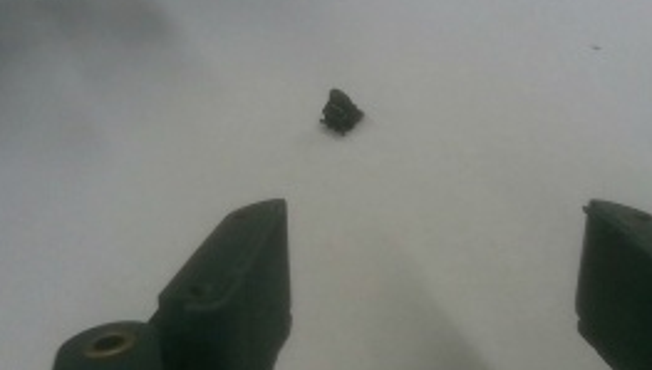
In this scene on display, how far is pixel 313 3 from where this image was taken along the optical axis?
0.258m

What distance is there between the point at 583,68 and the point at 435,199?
0.090m

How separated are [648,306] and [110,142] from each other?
0.631 ft

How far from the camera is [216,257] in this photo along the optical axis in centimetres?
7.9

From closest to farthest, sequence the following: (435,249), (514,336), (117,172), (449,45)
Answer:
(514,336), (435,249), (117,172), (449,45)

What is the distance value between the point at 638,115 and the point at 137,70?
20.2 cm

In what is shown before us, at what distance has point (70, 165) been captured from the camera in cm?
20.8

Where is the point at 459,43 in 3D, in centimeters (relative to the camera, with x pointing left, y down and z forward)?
(-5.7, -6.0, 22.5)

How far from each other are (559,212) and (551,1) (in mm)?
120

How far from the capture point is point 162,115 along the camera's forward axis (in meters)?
0.220

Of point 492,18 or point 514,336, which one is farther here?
point 492,18

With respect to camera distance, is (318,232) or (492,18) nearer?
(318,232)

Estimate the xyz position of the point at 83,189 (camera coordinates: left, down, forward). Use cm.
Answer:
(8.4, 0.2, 19.9)

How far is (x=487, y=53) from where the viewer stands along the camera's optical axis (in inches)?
8.60

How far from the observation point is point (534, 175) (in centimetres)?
17.5

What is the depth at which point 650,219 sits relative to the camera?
83 millimetres

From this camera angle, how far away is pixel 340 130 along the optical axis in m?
0.200

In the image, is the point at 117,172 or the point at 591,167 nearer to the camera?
the point at 591,167

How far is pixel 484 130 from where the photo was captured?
0.628 ft

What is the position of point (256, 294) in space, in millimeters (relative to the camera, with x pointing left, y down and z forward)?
(10, 16, 78)

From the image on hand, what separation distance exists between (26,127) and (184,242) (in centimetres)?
9.5

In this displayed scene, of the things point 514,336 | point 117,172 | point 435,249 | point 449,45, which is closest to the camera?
point 514,336

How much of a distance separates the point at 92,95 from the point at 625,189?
8.17 inches
